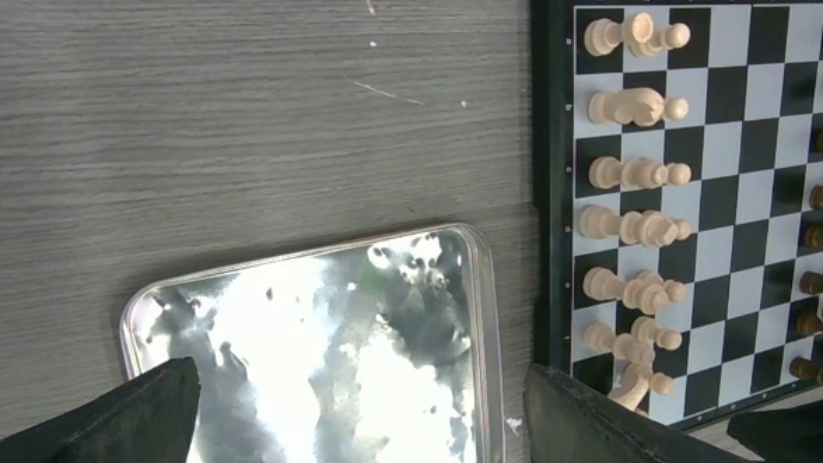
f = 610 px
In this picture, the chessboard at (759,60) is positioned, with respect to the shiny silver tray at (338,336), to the right.
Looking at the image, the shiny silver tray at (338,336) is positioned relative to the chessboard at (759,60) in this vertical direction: down.
